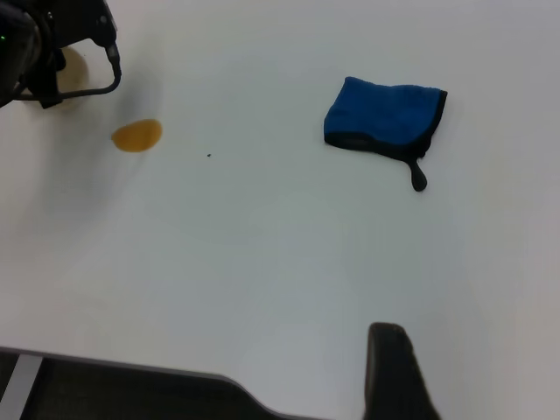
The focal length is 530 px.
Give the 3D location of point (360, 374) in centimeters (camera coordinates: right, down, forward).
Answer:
(7.3, 13.8, 46.3)

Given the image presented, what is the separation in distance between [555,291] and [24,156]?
0.576 m

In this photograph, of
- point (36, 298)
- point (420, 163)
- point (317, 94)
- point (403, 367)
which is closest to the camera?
point (403, 367)

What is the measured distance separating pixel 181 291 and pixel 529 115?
16.81 inches

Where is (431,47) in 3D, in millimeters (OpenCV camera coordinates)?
(195, -208, 667)

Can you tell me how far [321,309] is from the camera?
496 mm

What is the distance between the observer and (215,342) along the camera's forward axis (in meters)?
0.487

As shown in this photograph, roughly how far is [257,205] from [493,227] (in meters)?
0.237

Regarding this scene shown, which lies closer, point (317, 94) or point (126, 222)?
point (126, 222)

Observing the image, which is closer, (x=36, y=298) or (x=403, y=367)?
(x=403, y=367)

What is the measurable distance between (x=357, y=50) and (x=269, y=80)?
4.67 inches

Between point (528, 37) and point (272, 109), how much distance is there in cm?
33.3

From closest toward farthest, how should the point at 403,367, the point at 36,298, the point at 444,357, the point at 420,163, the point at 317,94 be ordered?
the point at 403,367 → the point at 444,357 → the point at 36,298 → the point at 420,163 → the point at 317,94

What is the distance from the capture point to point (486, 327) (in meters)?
0.476

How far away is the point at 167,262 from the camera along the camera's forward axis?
0.534m

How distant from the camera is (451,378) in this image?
1.494ft

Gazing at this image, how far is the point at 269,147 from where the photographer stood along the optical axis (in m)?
0.602

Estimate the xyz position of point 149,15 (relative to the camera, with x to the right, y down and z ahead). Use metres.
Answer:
(-0.174, -0.275, 0.740)

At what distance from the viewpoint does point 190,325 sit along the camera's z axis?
0.497 m

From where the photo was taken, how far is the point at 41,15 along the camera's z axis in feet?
1.613

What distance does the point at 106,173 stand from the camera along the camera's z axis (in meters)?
0.599

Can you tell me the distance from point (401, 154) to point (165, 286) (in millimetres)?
284
